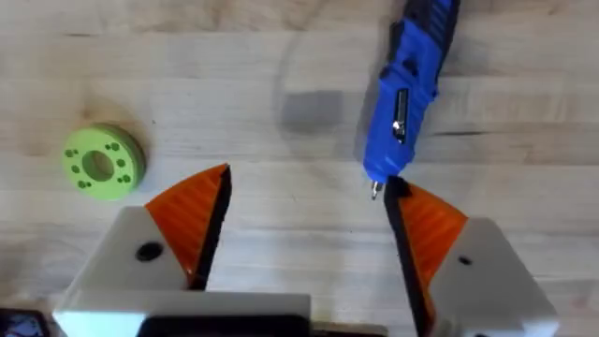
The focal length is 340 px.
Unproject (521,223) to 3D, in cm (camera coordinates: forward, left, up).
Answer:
(37.4, -23.8, -6.5)

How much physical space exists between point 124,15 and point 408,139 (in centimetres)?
30.7

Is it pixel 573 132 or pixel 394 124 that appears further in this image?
pixel 573 132

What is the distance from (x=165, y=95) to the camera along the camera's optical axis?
0.368 meters

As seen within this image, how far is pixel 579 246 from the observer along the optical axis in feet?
1.233

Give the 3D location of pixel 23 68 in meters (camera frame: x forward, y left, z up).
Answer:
(0.375, 0.307, 0.104)

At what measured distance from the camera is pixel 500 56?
0.321 meters

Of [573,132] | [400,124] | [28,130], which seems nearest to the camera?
[400,124]

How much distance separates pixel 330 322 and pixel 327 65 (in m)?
0.326

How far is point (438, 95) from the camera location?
1.110 ft

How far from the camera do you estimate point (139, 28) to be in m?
0.348

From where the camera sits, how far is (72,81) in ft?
1.227

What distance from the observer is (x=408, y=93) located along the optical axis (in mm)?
300

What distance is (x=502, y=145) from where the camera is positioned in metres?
0.348

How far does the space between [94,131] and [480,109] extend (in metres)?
0.402

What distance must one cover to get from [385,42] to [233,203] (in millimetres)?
241

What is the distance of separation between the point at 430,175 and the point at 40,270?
0.528 metres

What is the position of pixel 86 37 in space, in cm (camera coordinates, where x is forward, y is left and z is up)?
(35.6, 22.6, 13.1)

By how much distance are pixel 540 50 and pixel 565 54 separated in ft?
0.076

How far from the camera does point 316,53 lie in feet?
1.108

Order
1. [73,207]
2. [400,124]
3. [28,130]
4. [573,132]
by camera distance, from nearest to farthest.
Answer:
[400,124]
[573,132]
[28,130]
[73,207]

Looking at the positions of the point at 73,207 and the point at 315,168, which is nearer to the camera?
the point at 315,168
